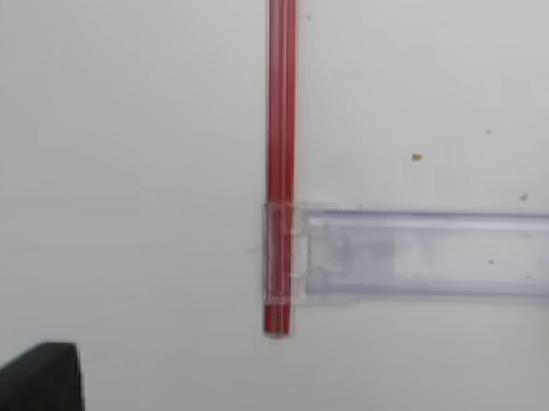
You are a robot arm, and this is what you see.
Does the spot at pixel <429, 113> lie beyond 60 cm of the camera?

no

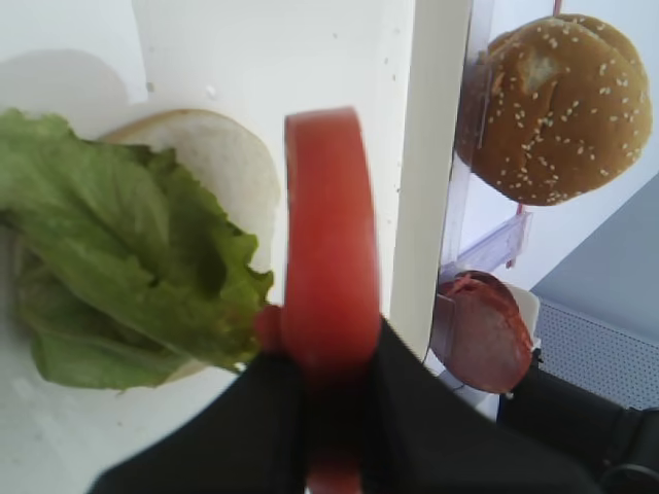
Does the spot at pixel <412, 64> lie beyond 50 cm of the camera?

no

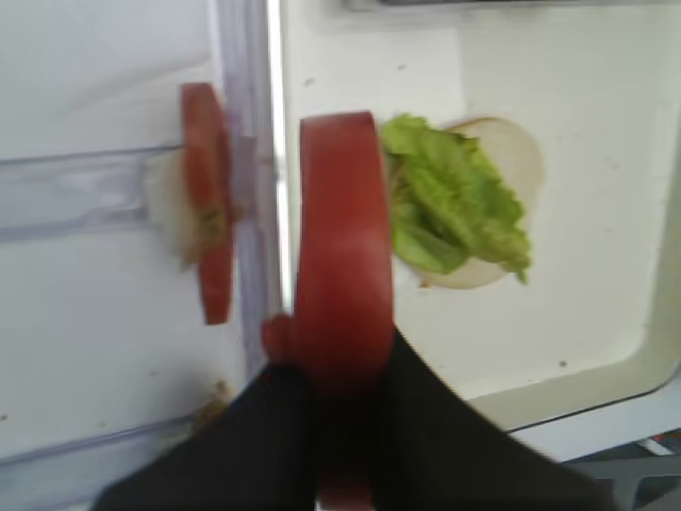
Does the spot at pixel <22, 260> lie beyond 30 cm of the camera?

no

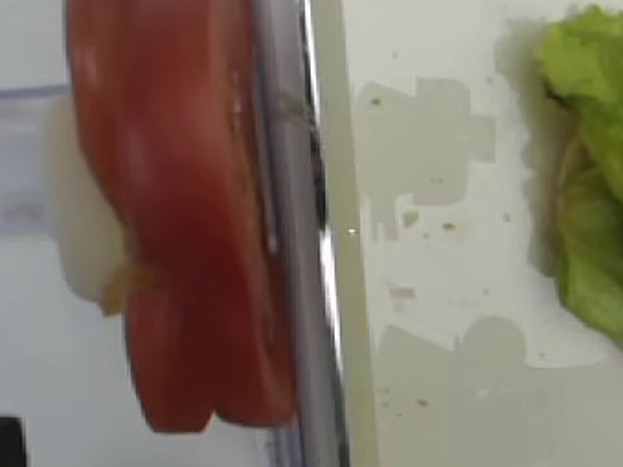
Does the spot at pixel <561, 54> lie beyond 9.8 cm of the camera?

yes

